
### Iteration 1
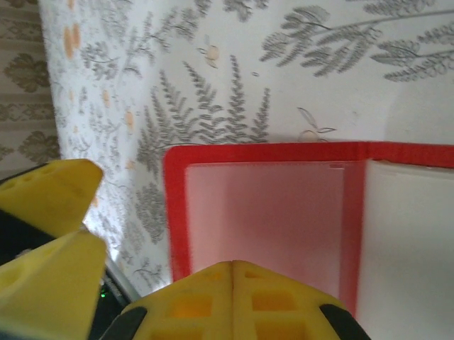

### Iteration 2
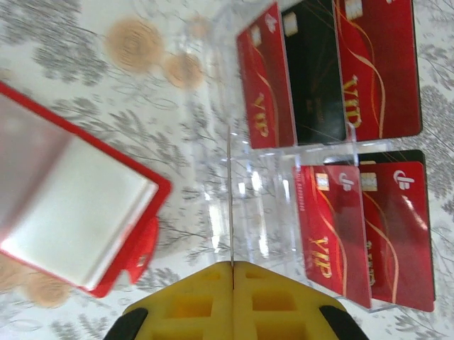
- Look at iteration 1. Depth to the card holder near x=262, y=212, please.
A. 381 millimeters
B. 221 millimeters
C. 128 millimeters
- C. 128 millimeters
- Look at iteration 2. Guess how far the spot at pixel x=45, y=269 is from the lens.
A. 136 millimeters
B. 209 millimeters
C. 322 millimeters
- B. 209 millimeters
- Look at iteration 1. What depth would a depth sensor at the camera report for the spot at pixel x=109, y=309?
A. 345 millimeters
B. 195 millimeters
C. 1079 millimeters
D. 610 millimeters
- A. 345 millimeters
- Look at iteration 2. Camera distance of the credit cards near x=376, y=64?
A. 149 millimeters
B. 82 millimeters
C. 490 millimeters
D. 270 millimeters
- A. 149 millimeters
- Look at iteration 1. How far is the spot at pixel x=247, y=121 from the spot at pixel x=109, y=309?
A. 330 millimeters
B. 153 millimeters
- A. 330 millimeters
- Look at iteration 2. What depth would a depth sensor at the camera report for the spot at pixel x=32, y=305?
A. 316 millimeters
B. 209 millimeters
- B. 209 millimeters
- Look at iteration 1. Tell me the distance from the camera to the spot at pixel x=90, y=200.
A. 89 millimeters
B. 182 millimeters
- B. 182 millimeters
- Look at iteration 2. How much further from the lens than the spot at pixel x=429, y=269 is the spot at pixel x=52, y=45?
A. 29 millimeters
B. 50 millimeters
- B. 50 millimeters
